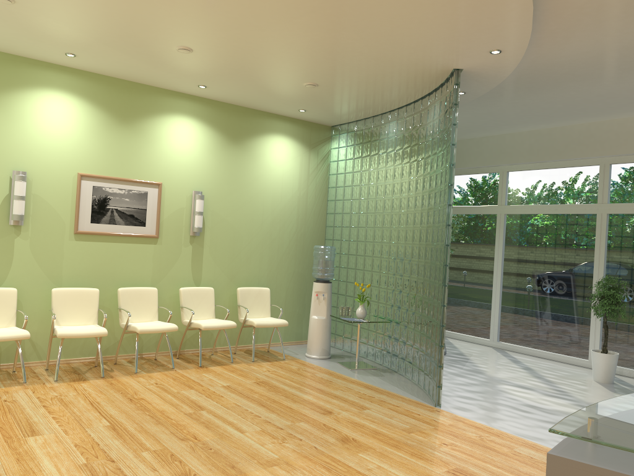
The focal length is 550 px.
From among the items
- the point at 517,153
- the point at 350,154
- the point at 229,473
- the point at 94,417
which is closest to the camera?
the point at 229,473

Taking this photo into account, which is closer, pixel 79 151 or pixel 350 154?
pixel 79 151

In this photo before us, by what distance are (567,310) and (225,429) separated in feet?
19.0

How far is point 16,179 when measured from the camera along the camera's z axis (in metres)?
5.78

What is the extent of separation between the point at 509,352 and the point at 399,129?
4059 millimetres

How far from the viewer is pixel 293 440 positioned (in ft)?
14.1

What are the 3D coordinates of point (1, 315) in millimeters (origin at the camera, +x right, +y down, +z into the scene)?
(-3257, 796, 5669)

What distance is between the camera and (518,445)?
177 inches

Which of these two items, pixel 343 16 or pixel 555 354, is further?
pixel 555 354

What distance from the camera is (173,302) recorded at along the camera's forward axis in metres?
7.02

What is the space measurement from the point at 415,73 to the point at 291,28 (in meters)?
1.59

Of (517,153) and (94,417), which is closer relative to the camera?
(94,417)

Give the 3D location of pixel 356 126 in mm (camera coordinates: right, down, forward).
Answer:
(573, -1620, 8006)

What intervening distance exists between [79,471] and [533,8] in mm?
4693

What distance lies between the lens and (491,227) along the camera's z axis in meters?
9.23

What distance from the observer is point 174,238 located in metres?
7.01

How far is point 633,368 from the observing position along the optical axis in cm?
736

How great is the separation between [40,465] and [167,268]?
11.7ft

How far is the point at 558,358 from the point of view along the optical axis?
8.17m

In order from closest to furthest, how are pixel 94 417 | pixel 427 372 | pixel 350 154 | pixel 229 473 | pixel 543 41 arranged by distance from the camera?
1. pixel 229 473
2. pixel 94 417
3. pixel 543 41
4. pixel 427 372
5. pixel 350 154

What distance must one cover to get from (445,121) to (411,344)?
101 inches

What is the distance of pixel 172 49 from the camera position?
5.37m

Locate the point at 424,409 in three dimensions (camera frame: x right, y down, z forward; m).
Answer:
(1.04, 1.66, 5.33)
